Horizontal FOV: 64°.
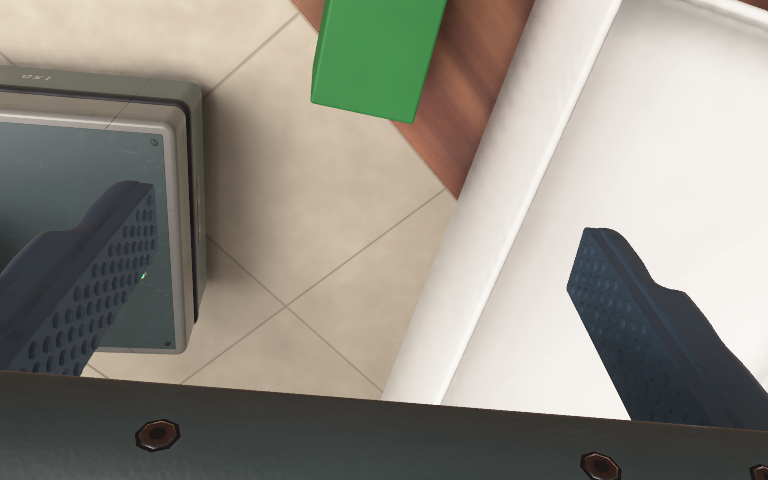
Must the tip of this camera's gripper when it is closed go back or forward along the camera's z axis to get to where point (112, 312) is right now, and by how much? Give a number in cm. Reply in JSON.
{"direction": "back", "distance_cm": 3.0}

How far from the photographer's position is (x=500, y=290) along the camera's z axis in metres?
0.505

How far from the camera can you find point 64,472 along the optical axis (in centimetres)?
6.3

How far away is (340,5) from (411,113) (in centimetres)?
7.0

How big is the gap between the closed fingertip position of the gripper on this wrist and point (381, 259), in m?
1.193

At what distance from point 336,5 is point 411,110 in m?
0.069

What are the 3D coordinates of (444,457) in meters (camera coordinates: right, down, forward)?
(0.007, 0.025, 0.070)

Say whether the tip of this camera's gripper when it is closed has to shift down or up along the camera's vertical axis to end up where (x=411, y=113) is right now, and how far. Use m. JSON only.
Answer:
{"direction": "up", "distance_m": 0.071}

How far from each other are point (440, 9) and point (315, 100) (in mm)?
82

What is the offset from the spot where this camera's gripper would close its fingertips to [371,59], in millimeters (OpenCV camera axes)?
(-3, -97, 169)

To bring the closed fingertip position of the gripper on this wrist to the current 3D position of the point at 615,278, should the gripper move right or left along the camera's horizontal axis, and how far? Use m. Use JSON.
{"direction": "right", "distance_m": 0.057}

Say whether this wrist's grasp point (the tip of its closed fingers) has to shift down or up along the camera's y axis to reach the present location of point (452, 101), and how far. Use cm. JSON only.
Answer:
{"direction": "up", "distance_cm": 9.6}

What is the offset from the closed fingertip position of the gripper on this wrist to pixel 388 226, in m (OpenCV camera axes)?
(0.013, -0.028, 1.153)

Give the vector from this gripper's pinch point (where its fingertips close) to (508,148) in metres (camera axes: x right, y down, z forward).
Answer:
(0.082, -0.057, 0.223)

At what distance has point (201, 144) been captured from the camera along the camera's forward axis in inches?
44.91

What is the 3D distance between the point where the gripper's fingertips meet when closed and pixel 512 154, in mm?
236

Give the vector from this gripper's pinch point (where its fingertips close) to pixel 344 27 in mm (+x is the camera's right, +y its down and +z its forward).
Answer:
(-17, -111, 159)

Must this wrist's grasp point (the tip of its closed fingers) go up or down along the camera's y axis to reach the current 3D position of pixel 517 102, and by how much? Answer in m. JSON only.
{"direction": "up", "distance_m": 0.086}

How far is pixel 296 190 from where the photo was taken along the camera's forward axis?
4.128 feet

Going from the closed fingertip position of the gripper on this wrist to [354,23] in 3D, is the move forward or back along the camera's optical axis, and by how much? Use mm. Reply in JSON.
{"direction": "forward", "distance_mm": 159}
